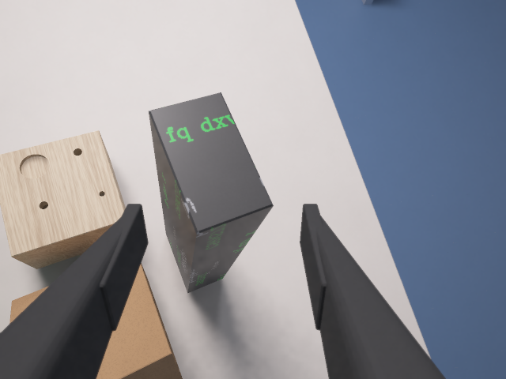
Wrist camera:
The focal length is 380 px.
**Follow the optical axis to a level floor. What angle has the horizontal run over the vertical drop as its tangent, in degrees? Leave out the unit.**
24

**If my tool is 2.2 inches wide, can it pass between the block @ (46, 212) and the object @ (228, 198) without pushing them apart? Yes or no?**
No.

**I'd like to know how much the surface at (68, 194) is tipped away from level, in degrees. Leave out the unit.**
0

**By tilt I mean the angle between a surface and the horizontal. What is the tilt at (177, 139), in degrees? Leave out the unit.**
0

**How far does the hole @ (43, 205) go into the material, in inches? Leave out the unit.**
0.3

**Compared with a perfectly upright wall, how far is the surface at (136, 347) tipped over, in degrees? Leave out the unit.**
50

